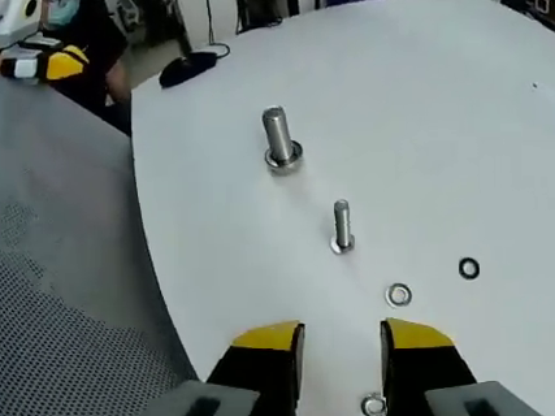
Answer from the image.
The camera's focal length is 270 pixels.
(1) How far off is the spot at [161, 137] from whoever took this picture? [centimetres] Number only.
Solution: 35.4
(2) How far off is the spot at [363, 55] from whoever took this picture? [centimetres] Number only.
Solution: 37.4
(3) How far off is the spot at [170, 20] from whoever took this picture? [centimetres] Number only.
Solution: 311.9
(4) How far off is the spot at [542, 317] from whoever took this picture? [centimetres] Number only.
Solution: 13.3
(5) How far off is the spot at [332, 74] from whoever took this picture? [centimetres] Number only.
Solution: 35.4
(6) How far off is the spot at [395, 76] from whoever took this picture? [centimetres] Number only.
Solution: 32.9
